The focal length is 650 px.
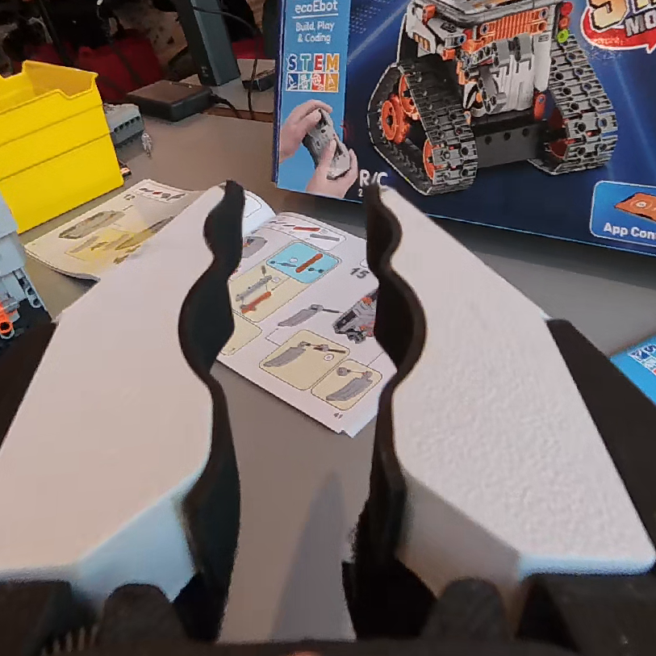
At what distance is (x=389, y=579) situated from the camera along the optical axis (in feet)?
0.747

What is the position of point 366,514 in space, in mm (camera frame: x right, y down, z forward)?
(14, 65, 248)

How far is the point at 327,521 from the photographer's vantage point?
0.824 ft

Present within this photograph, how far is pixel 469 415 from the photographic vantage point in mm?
81

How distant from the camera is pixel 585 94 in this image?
0.959 ft

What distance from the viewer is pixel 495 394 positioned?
0.276 ft

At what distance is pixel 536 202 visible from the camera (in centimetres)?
32.2

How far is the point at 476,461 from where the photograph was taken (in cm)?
7.6

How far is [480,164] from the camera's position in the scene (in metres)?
0.337

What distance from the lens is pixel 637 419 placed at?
0.267 ft
